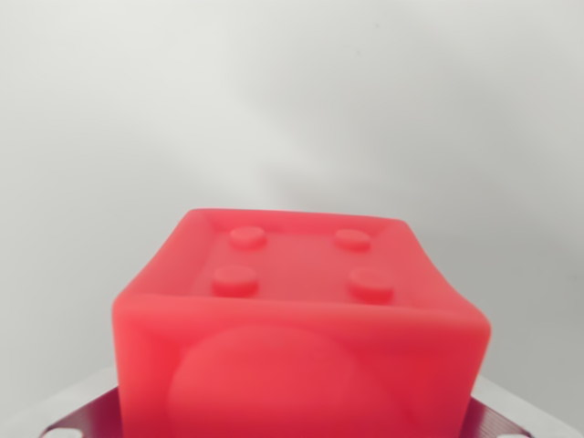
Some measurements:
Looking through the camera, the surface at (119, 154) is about 182 mm away.
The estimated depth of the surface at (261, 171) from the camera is 184 mm.
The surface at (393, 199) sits 187 mm from the camera.
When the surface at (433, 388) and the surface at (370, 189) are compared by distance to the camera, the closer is the surface at (433, 388).
